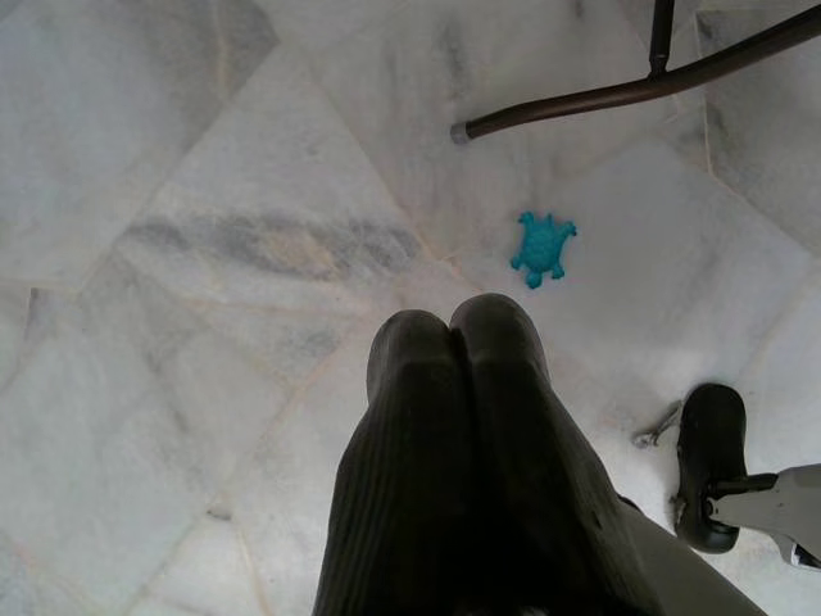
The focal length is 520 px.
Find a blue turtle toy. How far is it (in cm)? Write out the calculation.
Position in the image: (545, 238)
Opposite edges: (536, 286), (549, 214)
Size in the image = sqrt((549 - 536)**2 + (286 - 214)**2) = 73 px
Actual size ~ 8.9 cm
Distance = focal length * actual size / size in the image = 520 * 8.9 / 73 = 63.4 cm
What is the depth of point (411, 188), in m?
0.665
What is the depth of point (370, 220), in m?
0.667
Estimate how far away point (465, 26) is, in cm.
67.1
